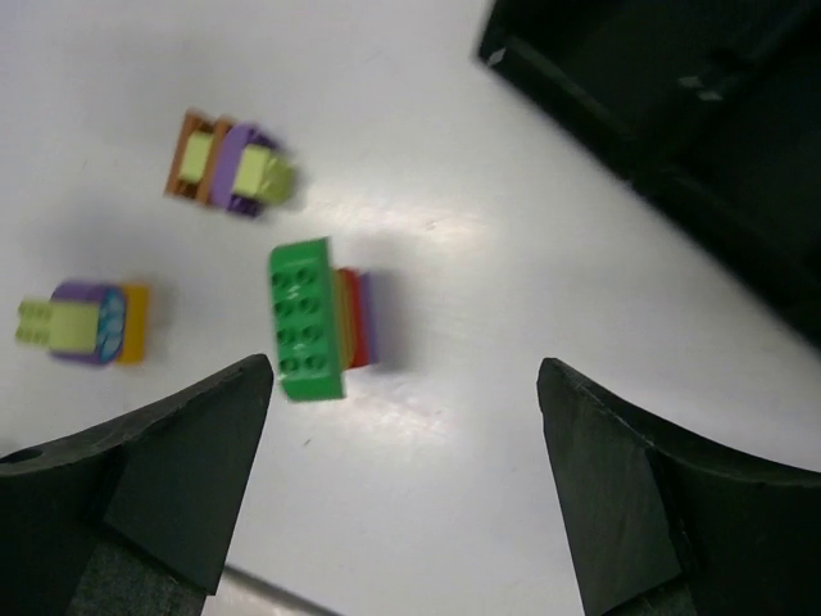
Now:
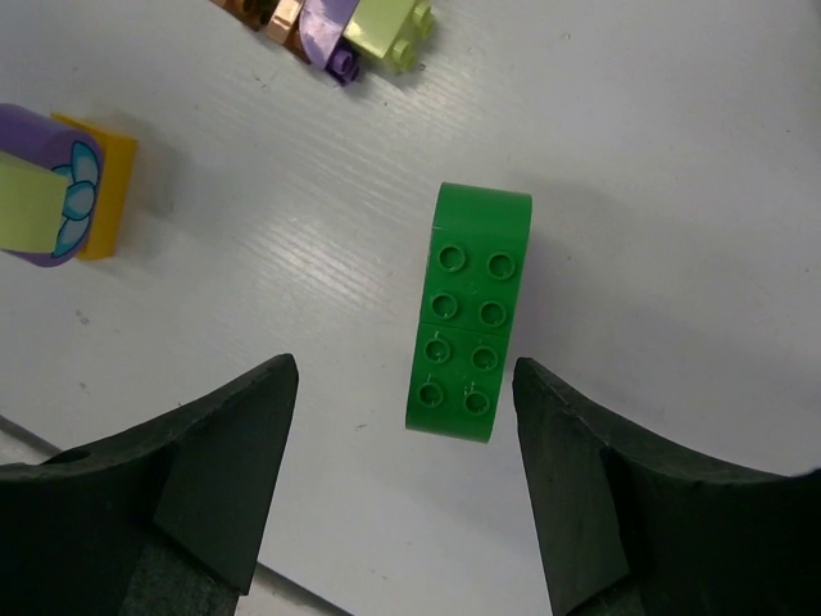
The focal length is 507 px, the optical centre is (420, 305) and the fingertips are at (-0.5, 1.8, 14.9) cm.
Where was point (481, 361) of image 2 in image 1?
[308, 334]
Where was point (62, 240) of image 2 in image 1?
[103, 350]
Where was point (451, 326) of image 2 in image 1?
[285, 320]
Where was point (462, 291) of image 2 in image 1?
[288, 298]
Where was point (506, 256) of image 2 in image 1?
[307, 269]
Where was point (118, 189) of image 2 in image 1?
[139, 319]
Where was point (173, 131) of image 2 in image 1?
[167, 276]
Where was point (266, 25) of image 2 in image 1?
[196, 196]
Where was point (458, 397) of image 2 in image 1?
[302, 362]
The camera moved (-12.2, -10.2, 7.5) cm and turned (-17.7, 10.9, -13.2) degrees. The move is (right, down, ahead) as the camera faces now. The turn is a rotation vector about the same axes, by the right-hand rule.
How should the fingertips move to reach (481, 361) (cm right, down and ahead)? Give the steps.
Match in image 1: (308, 334)
Lens distortion: small
With the camera's turn undone = (308, 334) rotated by (17.7, -10.9, 13.2) degrees = (209, 130)
Shift in x = 209 - 481 = -272 px
Pixels from centre = 209 - 420 = -211 px
Depth = (focal length · move right - pixels from centre · move ahead) / shift = (507 · (-12.2) - (-211) · 7.5) / (-272) = (-6185.4 - (-1582.5)) / (-272) = -4602.9 / (-272) = 16.9 cm
Right of the camera = (x - centre x) · depth / focal length = (481 - 420) · 16.9 / 507 = 2.0 cm
Down from the camera = (y - centre y) · depth / focal length = (361 - 305) · 16.9 / 507 = 1.9 cm
Offset = (right, down, depth) - fingertips = (2.0, 1.9, 16.9) - (-0.5, 1.8, 14.9) = (2.5, 0.1, 2.0) cm
Between the fingers? maybe
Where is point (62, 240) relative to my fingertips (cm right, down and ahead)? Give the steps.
Match in image 1: (103, 350)
Lens distortion: small
With the camera's turn undone = (103, 350) rotated by (17.7, -10.9, 13.2) degrees = (-54, 83)
Shift in y = 83 - 240 = -157 px
Pixels from centre = 83 - 305 = -222 px
Depth = (focal length · move down - pixels from centre · move ahead) / shift = (507 · (-10.2) - (-222) · 7.5) / (-157) = (-5171.4 - (-1665)) / (-157) = -3506.4 / (-157) = 22.3 cm
Right of the camera ≈ -16.0 cm
Down from the camera ≈ -2.9 cm
Offset = (right, down, depth) - fingertips = (-16.0, -2.9, 22.3) - (-0.5, 1.8, 14.9) = (-15.5, -4.7, 7.4) cm
Between the fingers? no
